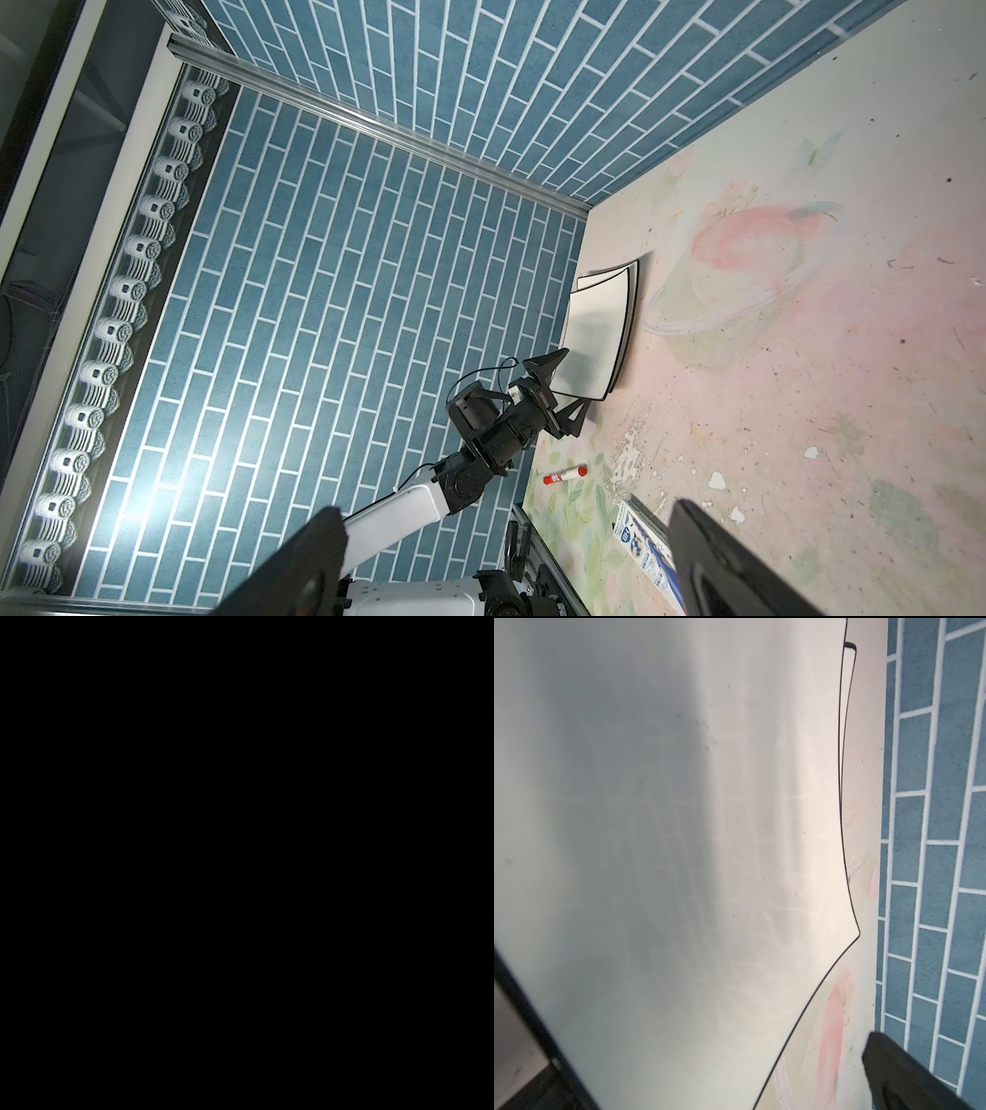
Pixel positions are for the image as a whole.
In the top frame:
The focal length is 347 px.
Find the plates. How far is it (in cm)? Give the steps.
Location: (595, 330)
Edges: (582, 398), (610, 268)
Size in pixels = √((610 − 582)² + (398 − 268)²) = 133 px
Physical size ≈ 24.1 cm
Distance = focal length × physical size / size in pixels = 347 × 24.1 / 133 = 62.9 cm
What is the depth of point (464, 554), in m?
0.841
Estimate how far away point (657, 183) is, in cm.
63.4
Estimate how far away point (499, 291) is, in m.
0.879
